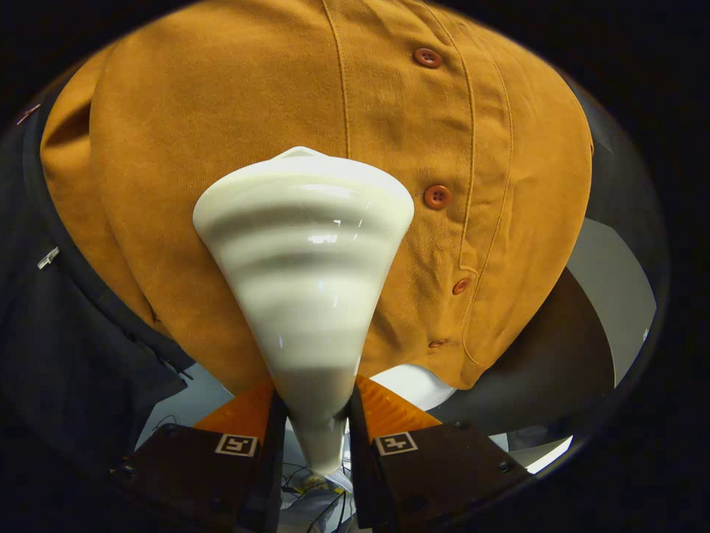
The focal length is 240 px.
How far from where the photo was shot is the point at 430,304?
0.156 meters

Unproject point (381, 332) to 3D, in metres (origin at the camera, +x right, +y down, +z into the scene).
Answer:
(0.019, 0.051, 0.161)

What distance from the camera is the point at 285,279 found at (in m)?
0.098

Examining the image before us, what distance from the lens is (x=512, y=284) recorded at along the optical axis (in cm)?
18.2

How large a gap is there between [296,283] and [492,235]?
136 mm

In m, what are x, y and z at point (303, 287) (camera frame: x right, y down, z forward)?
(-0.021, 0.010, 0.099)

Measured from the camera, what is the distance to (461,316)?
18.3 cm

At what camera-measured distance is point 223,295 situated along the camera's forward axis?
11.8cm

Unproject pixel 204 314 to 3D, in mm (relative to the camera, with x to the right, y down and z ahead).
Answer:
(-88, 32, 121)

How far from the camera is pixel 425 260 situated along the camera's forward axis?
139 millimetres

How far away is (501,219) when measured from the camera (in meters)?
0.144

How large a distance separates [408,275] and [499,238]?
80 millimetres

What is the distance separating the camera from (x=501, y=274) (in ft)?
0.566

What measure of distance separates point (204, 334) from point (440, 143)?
18.5 centimetres

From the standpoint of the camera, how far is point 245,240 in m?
0.096
